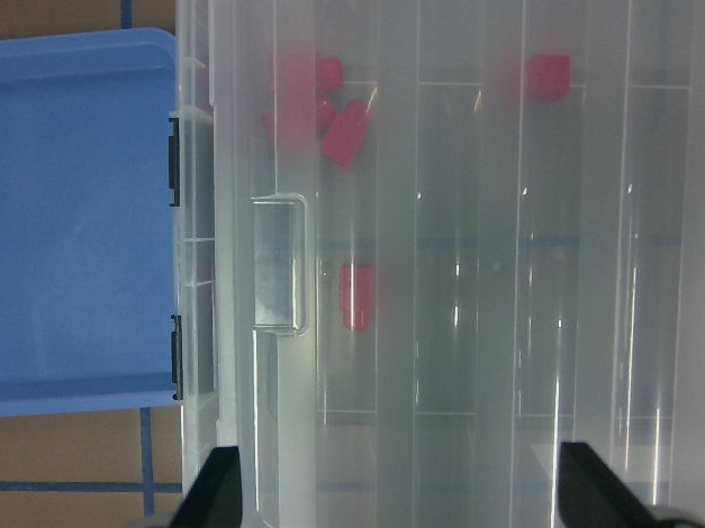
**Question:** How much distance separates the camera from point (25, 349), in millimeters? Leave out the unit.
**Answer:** 500

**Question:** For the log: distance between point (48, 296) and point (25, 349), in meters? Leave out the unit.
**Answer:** 0.06

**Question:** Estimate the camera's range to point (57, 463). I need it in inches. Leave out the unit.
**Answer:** 20

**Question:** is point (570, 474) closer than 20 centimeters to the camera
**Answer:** Yes.

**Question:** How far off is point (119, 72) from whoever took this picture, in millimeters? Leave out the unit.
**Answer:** 476

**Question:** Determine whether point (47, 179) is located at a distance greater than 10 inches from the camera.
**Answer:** Yes.

